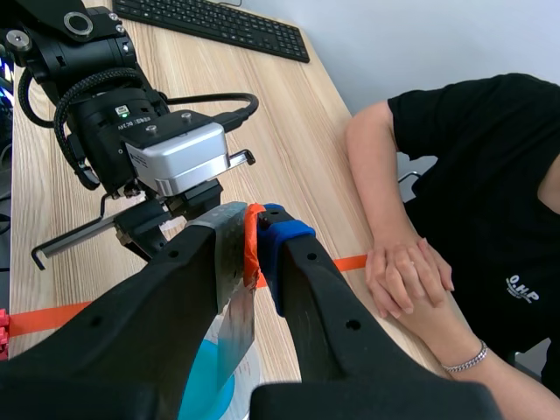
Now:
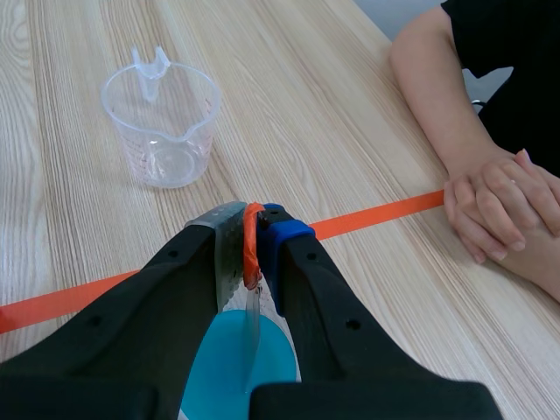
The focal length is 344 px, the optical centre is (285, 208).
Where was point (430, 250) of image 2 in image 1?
hidden
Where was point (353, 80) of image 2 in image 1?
[314, 149]
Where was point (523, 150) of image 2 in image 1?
[424, 239]
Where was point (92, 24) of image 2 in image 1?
hidden
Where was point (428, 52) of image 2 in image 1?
[375, 140]
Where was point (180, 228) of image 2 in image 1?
hidden
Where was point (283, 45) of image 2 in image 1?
[262, 109]
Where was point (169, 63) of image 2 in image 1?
hidden
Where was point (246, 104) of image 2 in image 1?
hidden
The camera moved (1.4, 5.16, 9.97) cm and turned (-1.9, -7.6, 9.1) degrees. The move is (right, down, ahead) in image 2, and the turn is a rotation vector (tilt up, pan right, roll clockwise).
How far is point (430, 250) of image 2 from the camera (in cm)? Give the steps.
Match in image 1: hidden, so can't triangulate
Depth ~ 36.4 cm
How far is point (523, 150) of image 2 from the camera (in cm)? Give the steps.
Match in image 1: (424, 239)
Lens distortion: small
Corrected for the turn = (424, 239) rotated by (1.9, 7.6, -9.1) degrees = (483, 202)
Disparity in y = 202 - 150 = 52 px
Pixels from centre = 202 - 208 = -6 px
Depth = (focal length * move down - pixels from centre * move ahead) / disparity = (344 * 5.16 - (-6) * 9.97) / 52 = (1775.04 - (-59.82)) / 52 = 1834.86 / 52 = 35.3 cm
